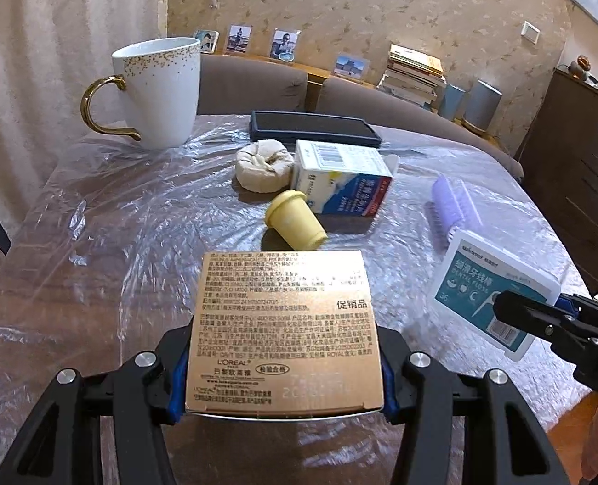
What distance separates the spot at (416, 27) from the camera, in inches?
35.5 in or so.
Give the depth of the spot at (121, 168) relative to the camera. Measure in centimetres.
Roughly 23.6 cm from the viewpoint.
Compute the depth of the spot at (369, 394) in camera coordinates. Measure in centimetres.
6.9 cm.
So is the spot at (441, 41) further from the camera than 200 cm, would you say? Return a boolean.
false
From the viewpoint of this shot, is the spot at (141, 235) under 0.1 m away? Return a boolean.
false
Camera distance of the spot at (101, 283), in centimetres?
I'd estimate 15.8 cm.
